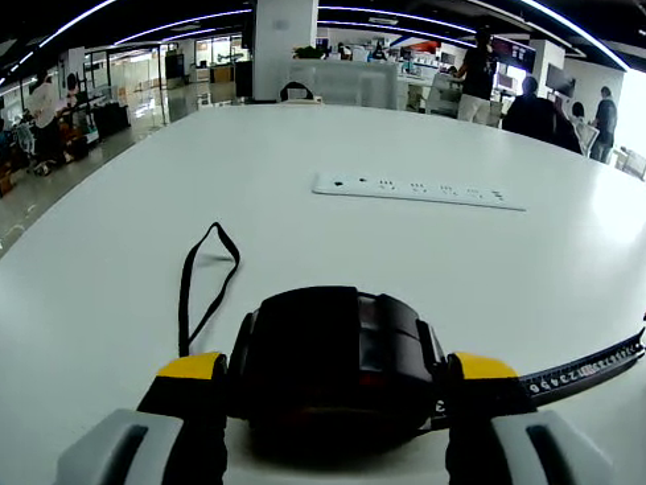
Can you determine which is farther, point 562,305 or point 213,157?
point 213,157

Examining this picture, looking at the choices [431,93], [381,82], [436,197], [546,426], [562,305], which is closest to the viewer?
[546,426]

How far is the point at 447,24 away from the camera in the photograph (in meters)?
4.20

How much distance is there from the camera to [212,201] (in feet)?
1.00

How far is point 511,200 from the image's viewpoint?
334mm

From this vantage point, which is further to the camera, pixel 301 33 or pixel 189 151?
pixel 301 33

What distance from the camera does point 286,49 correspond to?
4.09 metres

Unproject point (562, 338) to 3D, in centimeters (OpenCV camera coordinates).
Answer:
(18.8, 8.2, 15.0)

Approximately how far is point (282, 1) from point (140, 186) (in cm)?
536.2

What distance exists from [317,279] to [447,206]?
192 mm

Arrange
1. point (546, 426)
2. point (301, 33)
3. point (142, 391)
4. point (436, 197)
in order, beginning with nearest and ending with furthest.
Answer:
1. point (546, 426)
2. point (142, 391)
3. point (436, 197)
4. point (301, 33)

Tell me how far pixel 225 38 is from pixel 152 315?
6.35m

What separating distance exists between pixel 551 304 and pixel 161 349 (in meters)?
0.31

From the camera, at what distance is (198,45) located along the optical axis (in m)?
4.44

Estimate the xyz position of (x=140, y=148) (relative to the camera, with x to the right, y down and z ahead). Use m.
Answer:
(-0.401, -0.193, 0.483)

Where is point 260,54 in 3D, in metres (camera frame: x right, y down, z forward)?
(-1.217, -3.367, 4.131)

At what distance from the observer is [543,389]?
0.384 feet

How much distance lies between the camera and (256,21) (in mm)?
3789

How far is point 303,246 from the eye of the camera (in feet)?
0.80

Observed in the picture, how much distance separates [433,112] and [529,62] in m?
1.59

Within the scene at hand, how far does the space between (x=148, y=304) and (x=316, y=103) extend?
31.20 inches

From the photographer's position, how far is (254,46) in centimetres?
405.7

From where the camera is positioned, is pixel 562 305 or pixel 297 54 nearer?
pixel 562 305
